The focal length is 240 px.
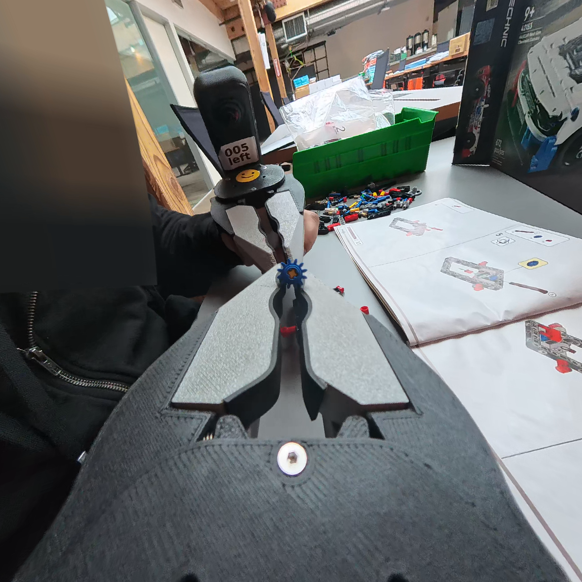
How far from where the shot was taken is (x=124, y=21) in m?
3.288

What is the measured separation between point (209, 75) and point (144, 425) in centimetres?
24.4

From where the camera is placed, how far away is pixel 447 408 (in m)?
0.064

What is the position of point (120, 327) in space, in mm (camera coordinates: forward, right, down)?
(271, -189, 40)

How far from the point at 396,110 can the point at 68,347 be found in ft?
3.409

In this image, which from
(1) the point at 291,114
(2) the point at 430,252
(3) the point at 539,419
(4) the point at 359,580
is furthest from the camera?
(1) the point at 291,114

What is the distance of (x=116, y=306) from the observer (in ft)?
0.903

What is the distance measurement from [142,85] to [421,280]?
5153mm

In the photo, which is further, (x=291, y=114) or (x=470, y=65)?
(x=291, y=114)

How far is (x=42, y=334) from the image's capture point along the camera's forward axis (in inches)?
8.50

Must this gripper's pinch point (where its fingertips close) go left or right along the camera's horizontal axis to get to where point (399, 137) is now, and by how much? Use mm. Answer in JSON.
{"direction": "right", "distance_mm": 213}

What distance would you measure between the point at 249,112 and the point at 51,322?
0.262 meters

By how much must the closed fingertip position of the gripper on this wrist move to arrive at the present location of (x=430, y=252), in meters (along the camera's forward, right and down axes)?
(0.150, 0.174, -0.034)

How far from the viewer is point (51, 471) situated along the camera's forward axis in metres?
0.178

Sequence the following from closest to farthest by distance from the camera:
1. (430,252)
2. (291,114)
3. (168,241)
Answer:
(430,252) → (168,241) → (291,114)

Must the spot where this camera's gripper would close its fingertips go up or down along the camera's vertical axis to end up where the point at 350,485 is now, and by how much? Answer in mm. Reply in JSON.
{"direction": "down", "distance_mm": 51}

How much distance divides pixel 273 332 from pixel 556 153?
46.1 centimetres

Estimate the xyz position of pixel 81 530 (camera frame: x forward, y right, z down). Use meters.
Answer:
(0.043, -0.037, 0.043)

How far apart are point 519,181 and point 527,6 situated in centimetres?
22.3

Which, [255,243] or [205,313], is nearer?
[255,243]

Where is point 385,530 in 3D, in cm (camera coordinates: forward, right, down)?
(4.1, 1.6, 4.0)

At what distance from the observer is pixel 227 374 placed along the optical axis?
0.072 m

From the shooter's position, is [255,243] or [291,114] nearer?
[255,243]

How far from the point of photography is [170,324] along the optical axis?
317 mm

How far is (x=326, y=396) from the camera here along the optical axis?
0.069 meters

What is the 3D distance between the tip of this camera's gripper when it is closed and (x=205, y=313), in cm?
21.5

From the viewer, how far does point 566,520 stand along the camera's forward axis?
0.116 metres
